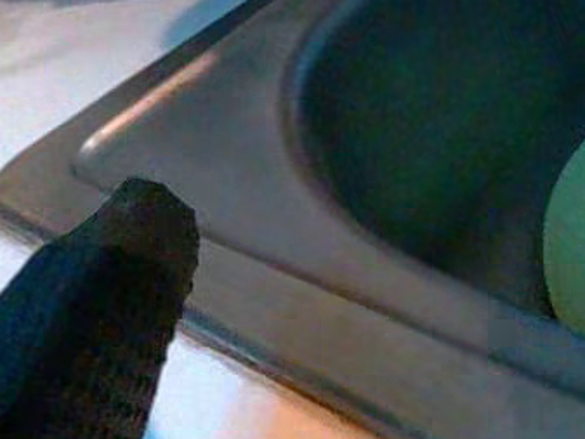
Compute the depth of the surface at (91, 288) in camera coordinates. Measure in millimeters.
It's about 75 millimeters away.

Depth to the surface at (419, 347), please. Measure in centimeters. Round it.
Close to 12 centimeters.

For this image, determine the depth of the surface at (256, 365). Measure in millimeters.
Maybe 129 millimeters.

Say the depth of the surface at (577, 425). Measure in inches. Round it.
It's about 4 inches away.

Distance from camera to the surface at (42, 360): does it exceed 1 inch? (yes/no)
yes

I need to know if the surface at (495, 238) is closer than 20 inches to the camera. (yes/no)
yes

